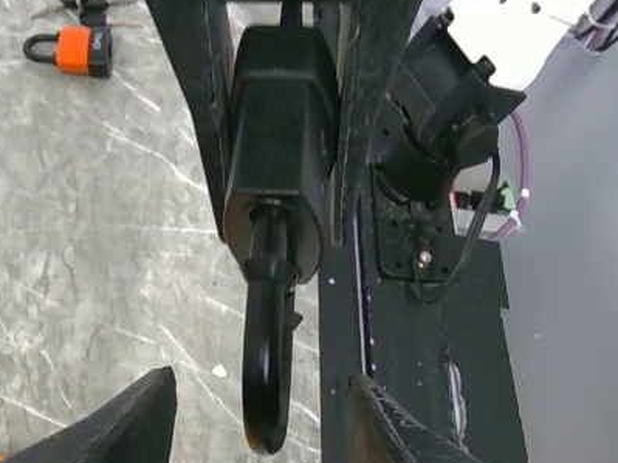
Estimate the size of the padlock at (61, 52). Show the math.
Real size: about 7.6 cm
Endpoints: (24, 52), (112, 52)
Size in pixels = 112 - 24 = 88 px
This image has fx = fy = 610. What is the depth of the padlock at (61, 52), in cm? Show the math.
Depth = focal length * real size / size in pixels = 610 * 7.6 / 88 = 52.7 cm
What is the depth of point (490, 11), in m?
0.378
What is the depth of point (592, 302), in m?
0.520
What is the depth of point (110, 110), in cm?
50.9
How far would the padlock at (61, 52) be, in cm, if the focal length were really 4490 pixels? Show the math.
Depth = focal length * real size / size in pixels = 4490 * 7.6 / 88 = 387.8 cm
